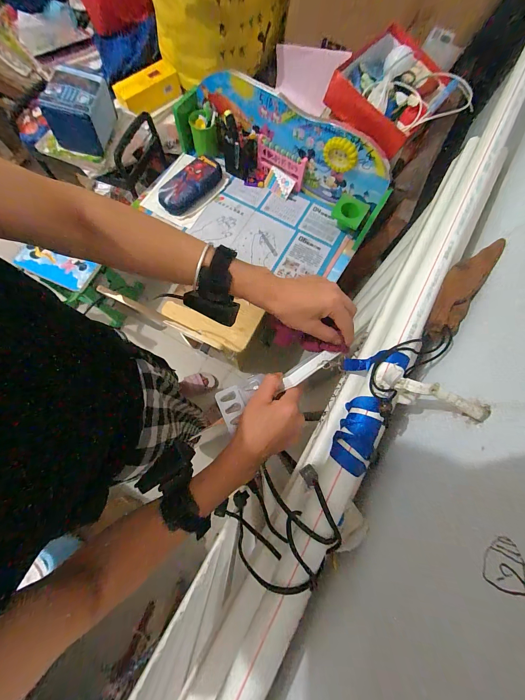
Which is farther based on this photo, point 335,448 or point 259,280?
point 259,280

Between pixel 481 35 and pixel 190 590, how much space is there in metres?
1.724

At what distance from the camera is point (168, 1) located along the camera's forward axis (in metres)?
0.734

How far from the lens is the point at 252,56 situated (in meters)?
0.846

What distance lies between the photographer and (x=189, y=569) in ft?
3.756

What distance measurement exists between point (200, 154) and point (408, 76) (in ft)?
2.030

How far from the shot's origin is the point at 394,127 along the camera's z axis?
26.58 inches

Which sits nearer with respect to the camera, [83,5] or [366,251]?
[366,251]

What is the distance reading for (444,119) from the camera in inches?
27.43

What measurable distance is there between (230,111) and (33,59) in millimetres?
875

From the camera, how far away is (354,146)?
697mm

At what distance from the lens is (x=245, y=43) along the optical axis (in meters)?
0.810

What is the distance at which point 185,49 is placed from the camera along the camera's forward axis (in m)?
0.834

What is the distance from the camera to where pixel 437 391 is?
8.69 inches

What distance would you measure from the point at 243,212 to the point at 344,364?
0.736 m

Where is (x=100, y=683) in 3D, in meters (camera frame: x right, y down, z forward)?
(-0.532, 1.094, 0.892)

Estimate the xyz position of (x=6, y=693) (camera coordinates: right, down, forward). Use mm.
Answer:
(-816, 1093, 865)

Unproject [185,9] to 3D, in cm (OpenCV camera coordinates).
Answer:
(-21.0, -93.0, 73.8)

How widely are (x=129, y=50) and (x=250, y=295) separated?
1261mm

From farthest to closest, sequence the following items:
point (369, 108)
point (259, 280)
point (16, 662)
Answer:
point (16, 662) > point (369, 108) > point (259, 280)

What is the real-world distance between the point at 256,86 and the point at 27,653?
76.57 inches

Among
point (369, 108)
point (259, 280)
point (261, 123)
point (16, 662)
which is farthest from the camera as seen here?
point (16, 662)

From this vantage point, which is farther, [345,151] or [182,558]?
[182,558]
